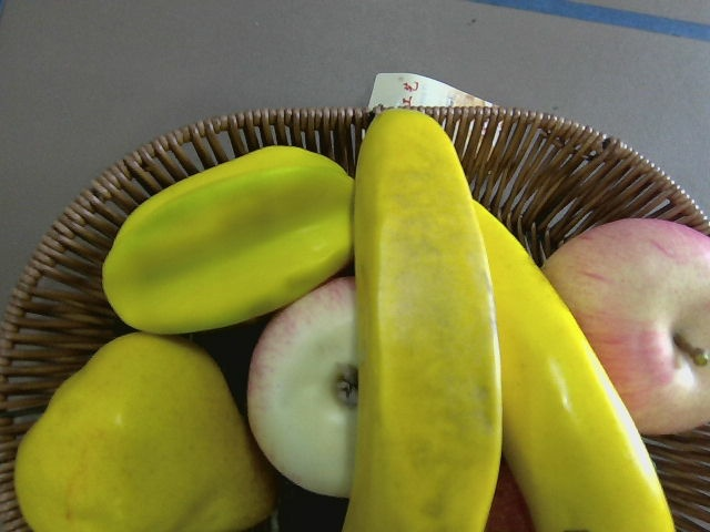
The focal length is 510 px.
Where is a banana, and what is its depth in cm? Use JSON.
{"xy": [427, 448], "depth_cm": 13.3}
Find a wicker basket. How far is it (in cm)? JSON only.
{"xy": [556, 177], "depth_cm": 24.1}
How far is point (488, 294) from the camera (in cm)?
14.7
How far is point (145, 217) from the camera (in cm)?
17.8
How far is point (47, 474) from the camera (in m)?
0.154
